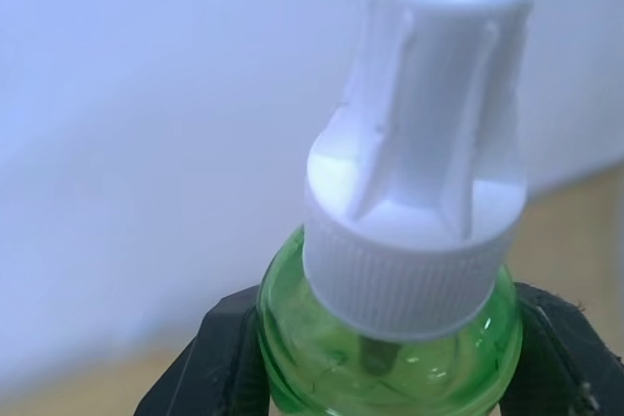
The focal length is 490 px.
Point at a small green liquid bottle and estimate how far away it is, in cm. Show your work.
Location: (378, 409)
Edges: (260, 339), (507, 386)
Apparent size = sqrt((507 - 260)^2 + (386 - 339)^2) = 251 px
True size: about 3.7 cm
Distance from the camera = focal length * true size / apparent size = 490 * 3.7 / 251 = 7.2 cm
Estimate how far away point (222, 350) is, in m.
0.068
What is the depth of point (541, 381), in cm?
7.0
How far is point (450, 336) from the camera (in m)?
0.066
